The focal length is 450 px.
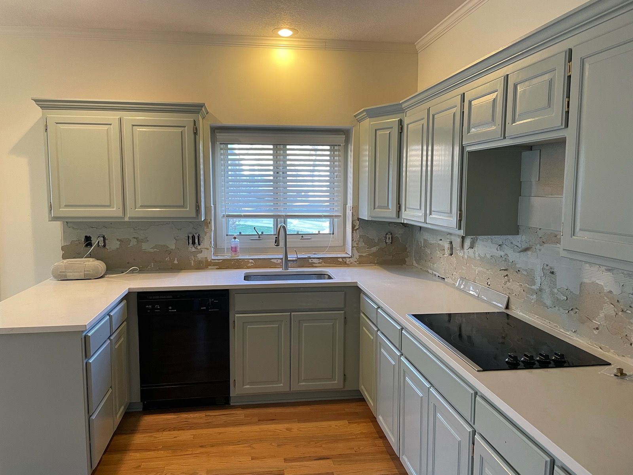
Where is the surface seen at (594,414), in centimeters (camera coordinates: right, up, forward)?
(81, -52, 130)

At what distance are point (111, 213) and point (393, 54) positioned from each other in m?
2.53

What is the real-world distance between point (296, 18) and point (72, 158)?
5.98 ft

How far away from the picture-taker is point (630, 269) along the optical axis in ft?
4.25

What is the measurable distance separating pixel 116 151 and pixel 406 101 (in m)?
2.04

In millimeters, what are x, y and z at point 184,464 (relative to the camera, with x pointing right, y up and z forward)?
(-752, -1289, 2531)

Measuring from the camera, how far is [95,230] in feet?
11.3

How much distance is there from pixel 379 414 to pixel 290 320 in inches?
33.9

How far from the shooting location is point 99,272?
10.5 feet

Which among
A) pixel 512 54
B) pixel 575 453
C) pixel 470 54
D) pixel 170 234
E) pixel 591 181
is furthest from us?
pixel 170 234

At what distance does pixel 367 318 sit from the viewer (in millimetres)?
2990

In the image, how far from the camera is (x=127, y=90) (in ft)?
11.1

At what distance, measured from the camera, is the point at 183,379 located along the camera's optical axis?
3086mm

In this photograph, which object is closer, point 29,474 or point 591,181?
point 591,181

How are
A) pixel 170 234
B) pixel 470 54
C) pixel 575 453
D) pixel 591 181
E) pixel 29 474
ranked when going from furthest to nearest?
pixel 170 234, pixel 470 54, pixel 29 474, pixel 591 181, pixel 575 453

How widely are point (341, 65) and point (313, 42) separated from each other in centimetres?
28

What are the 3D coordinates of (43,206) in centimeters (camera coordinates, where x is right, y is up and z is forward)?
(-209, 23, 341)

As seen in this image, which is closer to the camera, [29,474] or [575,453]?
[575,453]

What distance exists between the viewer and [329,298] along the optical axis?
10.4ft

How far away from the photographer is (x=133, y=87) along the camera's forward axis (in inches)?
133

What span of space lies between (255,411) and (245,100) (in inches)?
92.0

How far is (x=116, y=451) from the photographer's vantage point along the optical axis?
2.65 meters

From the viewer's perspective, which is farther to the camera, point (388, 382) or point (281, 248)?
point (281, 248)
